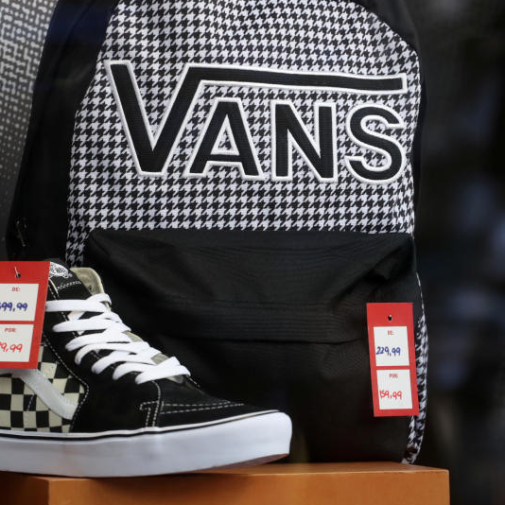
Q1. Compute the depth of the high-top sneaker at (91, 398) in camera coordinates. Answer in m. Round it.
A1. about 1.06 meters

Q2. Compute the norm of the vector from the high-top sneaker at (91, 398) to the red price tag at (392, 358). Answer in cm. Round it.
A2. about 26 centimeters

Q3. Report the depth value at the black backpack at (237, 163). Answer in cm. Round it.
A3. about 121 centimeters

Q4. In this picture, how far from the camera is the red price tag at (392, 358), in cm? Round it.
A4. about 118 centimeters

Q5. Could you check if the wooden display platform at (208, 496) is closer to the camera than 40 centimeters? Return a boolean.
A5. false

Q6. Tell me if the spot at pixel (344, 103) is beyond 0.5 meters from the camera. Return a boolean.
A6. true

